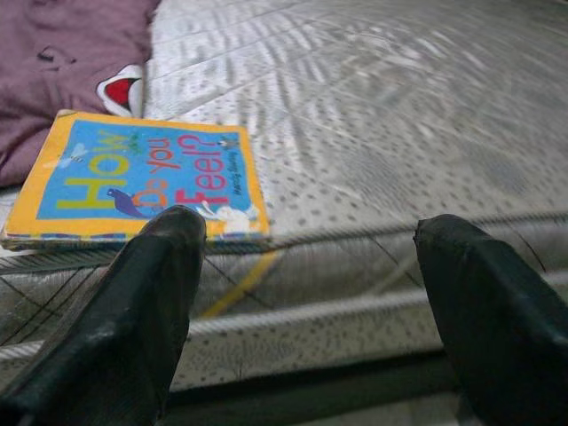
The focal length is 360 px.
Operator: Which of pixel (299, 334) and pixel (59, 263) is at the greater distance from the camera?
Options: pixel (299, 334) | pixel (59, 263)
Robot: pixel (299, 334)
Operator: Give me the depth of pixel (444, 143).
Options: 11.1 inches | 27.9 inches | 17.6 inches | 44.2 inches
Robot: 17.6 inches
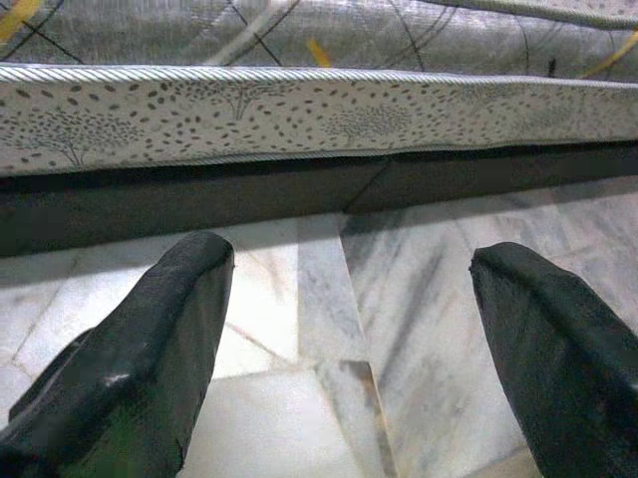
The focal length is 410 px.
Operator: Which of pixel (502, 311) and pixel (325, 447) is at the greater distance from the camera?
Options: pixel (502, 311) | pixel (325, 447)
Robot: pixel (325, 447)
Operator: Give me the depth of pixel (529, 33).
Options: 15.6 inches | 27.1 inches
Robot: 15.6 inches
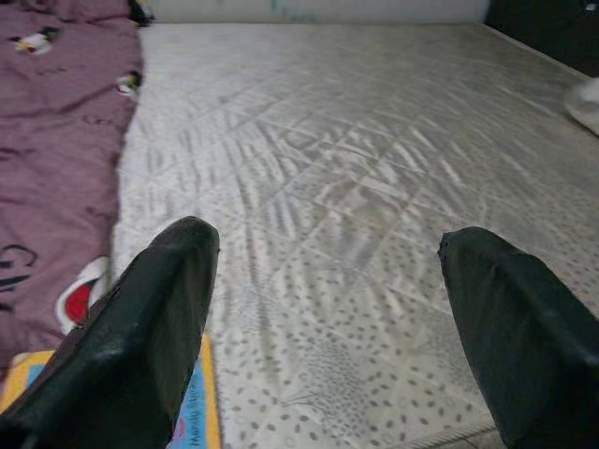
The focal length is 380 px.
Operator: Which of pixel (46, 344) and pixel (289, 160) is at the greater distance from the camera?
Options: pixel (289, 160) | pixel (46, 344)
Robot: pixel (289, 160)
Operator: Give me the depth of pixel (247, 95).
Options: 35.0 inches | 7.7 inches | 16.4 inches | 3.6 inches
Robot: 35.0 inches
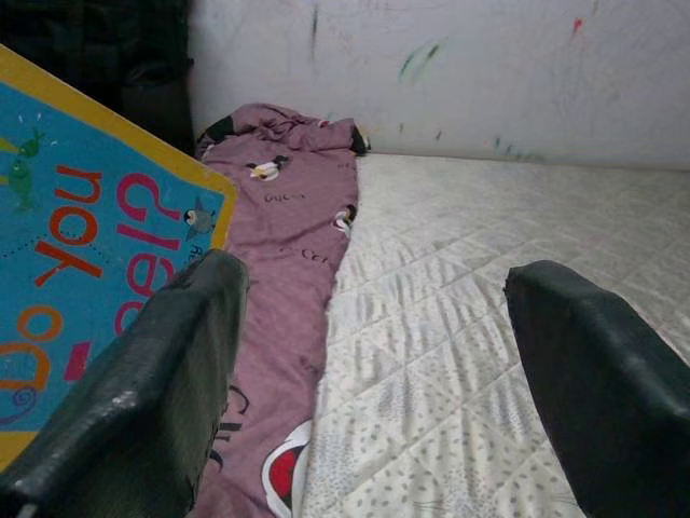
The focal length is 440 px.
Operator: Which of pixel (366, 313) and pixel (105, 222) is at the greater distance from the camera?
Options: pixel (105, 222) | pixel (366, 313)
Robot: pixel (366, 313)
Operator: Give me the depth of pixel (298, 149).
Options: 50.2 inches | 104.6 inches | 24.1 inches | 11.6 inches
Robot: 50.2 inches
